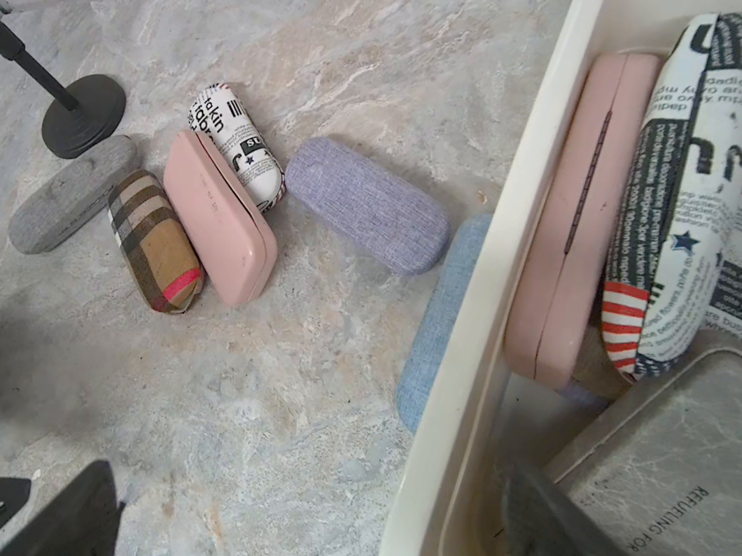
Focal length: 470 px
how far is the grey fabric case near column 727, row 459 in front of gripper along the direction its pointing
around 6.8 centimeters
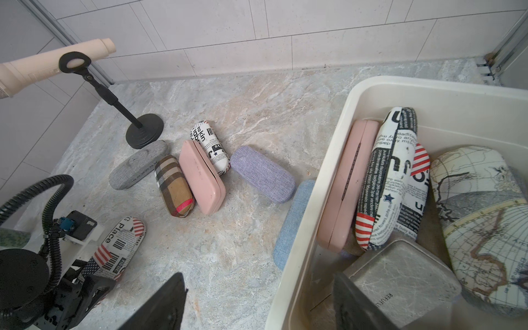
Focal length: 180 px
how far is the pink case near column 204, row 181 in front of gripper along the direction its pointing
around 26.3 centimeters
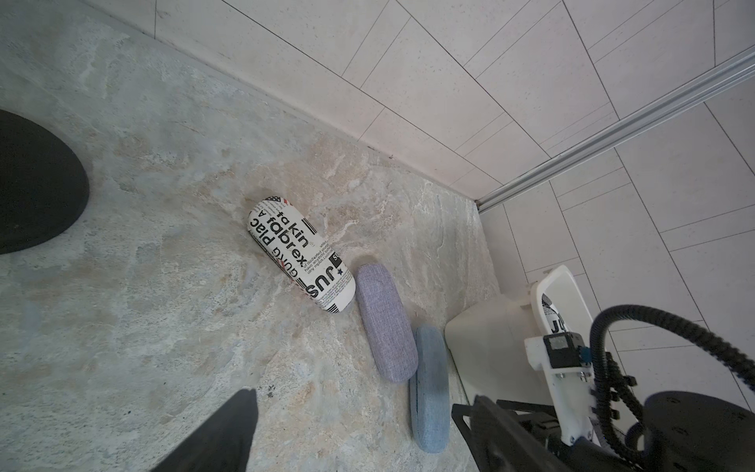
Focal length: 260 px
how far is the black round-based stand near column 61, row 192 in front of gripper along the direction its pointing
around 14.8 centimeters
